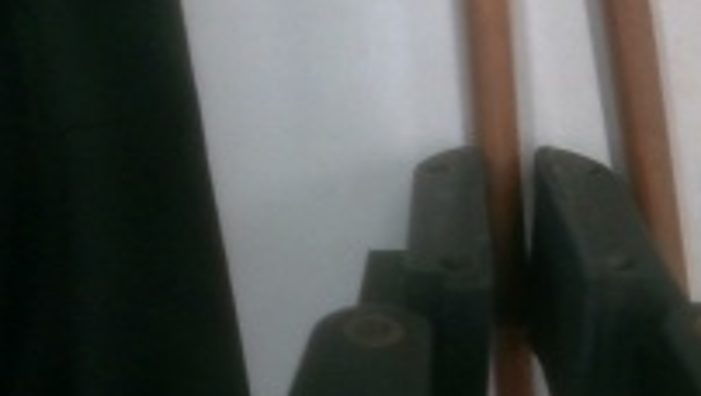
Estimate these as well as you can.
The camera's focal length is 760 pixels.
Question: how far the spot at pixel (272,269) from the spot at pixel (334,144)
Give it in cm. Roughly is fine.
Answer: 2 cm.

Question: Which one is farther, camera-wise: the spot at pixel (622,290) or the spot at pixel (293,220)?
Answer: The spot at pixel (293,220).

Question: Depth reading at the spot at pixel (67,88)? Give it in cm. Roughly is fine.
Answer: 16 cm.

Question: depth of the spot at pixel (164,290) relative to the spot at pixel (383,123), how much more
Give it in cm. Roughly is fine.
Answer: 5 cm.

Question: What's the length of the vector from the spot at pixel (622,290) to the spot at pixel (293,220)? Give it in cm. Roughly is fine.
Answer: 6 cm.

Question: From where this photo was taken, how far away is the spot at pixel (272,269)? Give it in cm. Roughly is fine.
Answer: 11 cm.

